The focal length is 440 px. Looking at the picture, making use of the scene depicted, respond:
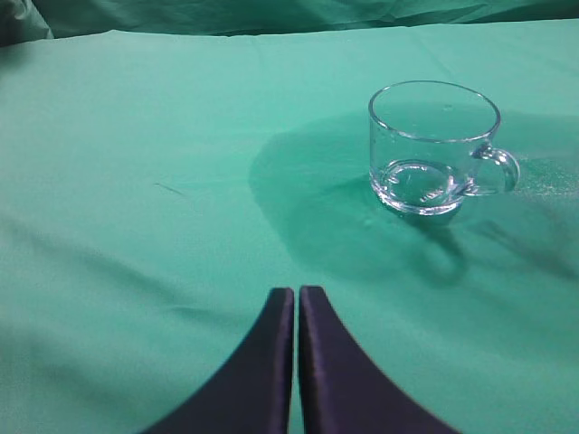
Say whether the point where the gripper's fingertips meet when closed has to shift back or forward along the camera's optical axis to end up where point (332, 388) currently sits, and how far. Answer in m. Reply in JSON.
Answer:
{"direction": "back", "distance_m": 0.047}

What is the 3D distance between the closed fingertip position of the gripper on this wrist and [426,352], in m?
0.160

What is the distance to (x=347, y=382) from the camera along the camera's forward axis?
75mm

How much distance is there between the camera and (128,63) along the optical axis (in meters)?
0.580

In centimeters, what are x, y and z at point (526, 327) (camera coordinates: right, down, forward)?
(13.8, 7.3, 26.2)

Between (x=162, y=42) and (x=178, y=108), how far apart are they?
0.198 metres

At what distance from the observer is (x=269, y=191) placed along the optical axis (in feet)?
1.232

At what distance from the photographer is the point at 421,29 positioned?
0.630m

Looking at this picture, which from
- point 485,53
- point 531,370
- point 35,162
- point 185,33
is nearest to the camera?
point 531,370

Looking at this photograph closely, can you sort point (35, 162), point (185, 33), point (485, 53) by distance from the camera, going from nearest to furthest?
point (35, 162) < point (485, 53) < point (185, 33)

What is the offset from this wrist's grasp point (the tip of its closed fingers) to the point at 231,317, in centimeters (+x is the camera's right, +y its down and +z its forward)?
(-3.9, 3.7, 15.7)

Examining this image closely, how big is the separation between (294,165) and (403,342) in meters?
0.194

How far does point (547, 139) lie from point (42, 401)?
440 mm

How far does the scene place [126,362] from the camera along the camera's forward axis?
0.845 feet

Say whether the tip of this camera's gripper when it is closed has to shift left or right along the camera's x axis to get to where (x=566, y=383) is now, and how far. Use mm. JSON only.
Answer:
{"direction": "right", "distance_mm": 142}

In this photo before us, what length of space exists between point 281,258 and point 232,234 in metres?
0.045

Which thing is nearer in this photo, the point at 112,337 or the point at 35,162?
the point at 112,337

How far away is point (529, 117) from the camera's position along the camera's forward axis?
0.445 metres

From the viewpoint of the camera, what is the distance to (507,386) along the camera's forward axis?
0.235 metres

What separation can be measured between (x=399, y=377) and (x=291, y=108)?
316 mm

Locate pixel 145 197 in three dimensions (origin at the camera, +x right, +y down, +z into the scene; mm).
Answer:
(-120, -4, 372)

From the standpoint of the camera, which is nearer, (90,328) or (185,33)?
(90,328)

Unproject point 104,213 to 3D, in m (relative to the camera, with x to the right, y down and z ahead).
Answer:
(-0.148, 0.009, 0.357)

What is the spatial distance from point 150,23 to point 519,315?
651 mm

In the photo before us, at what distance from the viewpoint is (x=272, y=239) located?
0.331 meters

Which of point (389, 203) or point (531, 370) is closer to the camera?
point (531, 370)

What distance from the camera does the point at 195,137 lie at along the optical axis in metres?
0.444
